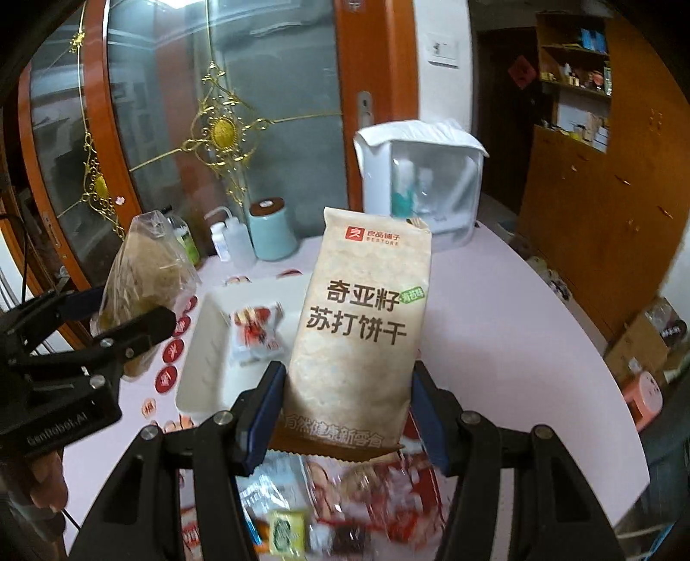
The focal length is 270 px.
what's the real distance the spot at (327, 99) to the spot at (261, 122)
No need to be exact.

Just about 16 centimeters.

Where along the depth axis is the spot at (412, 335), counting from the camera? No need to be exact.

It's about 11 centimeters away.

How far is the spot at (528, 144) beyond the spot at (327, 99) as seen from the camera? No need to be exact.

The spot at (528, 144) is 103 centimeters farther back.

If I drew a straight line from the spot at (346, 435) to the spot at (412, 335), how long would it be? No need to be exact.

Around 5 centimeters, point to point.

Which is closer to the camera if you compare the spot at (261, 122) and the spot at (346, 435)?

The spot at (346, 435), I think.

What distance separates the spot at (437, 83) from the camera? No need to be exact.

Somewhere near 46 centimeters.

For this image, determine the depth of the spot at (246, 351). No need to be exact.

Close to 40 centimeters.

